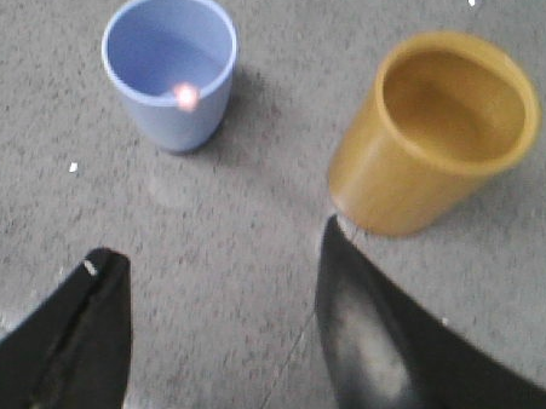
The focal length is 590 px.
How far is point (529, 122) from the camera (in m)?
0.30
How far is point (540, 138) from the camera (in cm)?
43.3
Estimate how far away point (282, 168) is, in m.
0.42
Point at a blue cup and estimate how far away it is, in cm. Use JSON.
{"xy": [171, 38], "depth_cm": 38.7}
